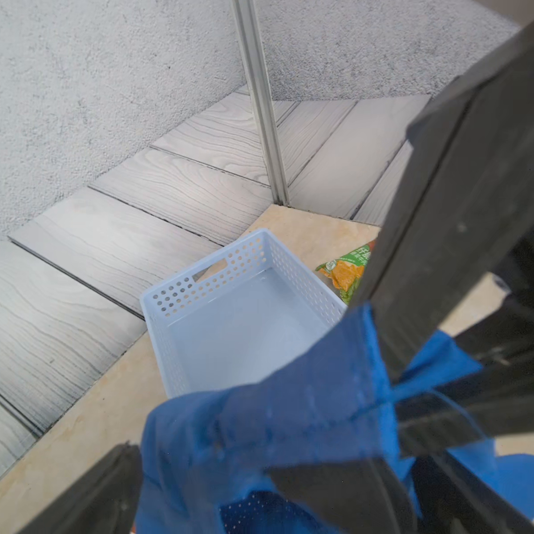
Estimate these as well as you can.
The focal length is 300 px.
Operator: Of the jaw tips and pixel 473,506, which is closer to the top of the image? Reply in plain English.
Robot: The jaw tips are closer to the top edge than pixel 473,506.
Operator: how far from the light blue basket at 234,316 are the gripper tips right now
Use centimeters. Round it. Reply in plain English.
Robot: Straight-line range from the fingertips to the light blue basket at 234,316: 42 cm.
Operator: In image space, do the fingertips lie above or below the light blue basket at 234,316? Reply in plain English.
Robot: The fingertips appear below the light blue basket at 234,316 in the frame.
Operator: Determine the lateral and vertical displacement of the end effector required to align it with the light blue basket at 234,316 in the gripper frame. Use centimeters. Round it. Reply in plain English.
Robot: Aligning the claw with the light blue basket at 234,316 in the gripper frame takes 5 cm to the left and 19 cm down.
